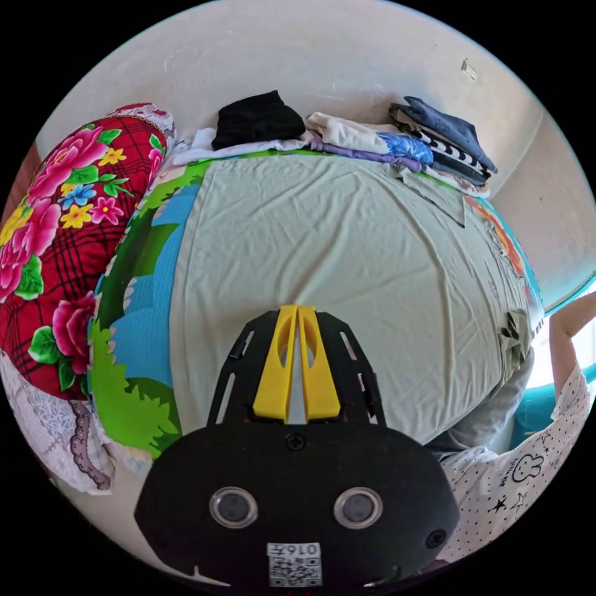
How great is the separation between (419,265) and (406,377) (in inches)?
8.02

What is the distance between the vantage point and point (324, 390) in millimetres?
68

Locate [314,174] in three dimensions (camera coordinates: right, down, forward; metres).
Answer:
(0.030, -0.313, 0.360)

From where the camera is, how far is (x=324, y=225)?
29.2 centimetres

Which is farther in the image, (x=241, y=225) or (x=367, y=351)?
(x=241, y=225)

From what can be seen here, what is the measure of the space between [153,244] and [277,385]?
1.149 ft

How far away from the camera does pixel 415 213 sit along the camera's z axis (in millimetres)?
350

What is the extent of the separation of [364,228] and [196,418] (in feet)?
1.306

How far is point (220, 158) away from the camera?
0.389m

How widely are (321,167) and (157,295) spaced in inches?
18.42

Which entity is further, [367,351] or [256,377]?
[367,351]

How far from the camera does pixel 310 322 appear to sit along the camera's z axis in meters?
0.105

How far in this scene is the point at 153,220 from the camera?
0.885 feet

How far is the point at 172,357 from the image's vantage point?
0.607ft

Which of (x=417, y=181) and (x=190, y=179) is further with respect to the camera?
(x=417, y=181)

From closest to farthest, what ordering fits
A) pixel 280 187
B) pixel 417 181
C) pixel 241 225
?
pixel 241 225
pixel 280 187
pixel 417 181

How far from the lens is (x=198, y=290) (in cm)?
22.5

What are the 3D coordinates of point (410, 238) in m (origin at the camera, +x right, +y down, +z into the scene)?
(0.222, -0.132, 0.306)

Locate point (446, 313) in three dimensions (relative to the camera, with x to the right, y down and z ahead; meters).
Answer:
(0.256, 0.019, 0.246)

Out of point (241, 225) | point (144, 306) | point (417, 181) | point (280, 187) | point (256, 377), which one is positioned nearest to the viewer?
point (256, 377)

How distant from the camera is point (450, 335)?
232mm

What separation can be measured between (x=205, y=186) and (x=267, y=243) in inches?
10.05

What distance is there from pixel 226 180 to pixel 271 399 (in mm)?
454
